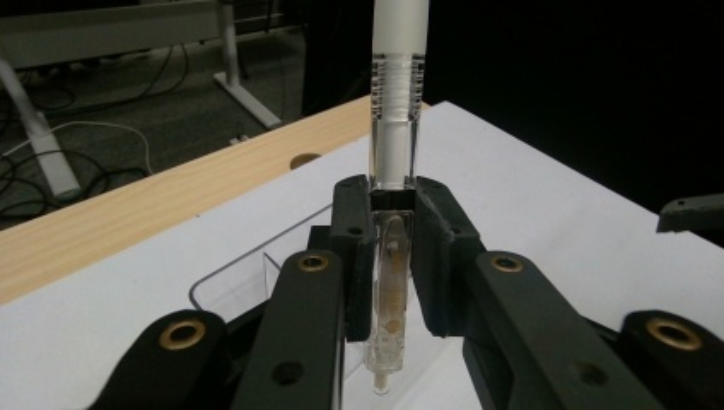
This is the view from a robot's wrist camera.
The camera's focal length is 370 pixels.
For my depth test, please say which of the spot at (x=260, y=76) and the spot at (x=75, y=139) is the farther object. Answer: the spot at (x=260, y=76)
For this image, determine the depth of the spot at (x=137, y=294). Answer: about 10.7 inches
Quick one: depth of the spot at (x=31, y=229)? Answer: about 12.6 inches
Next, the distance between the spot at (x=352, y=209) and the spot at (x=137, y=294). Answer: about 9.9 inches
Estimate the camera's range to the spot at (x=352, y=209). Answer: about 3.6 inches
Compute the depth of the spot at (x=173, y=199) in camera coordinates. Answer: about 14.5 inches
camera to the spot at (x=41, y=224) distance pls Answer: about 12.9 inches
